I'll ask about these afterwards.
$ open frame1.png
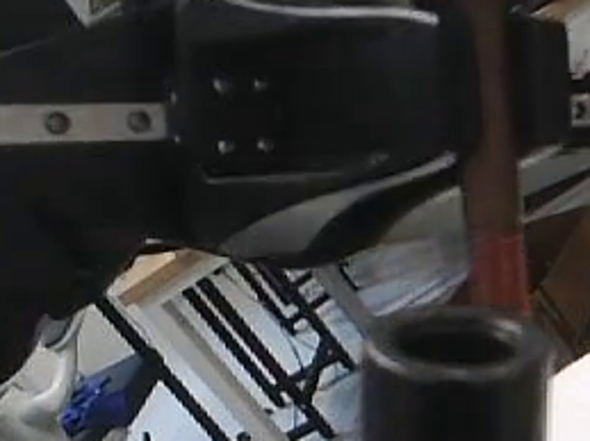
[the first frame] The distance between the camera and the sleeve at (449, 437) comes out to 10 cm.
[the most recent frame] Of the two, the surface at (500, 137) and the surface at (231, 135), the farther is the surface at (231, 135).
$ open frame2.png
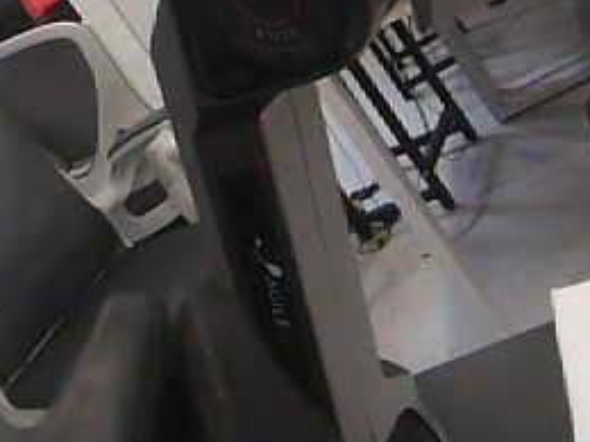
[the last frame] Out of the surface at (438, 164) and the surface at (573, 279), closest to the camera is the surface at (573, 279).
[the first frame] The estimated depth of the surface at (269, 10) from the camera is 20 cm.
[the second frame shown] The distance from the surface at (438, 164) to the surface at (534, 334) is 230 cm.
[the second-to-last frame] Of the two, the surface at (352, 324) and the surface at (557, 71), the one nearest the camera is the surface at (557, 71).
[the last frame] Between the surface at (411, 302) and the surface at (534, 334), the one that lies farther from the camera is the surface at (411, 302).
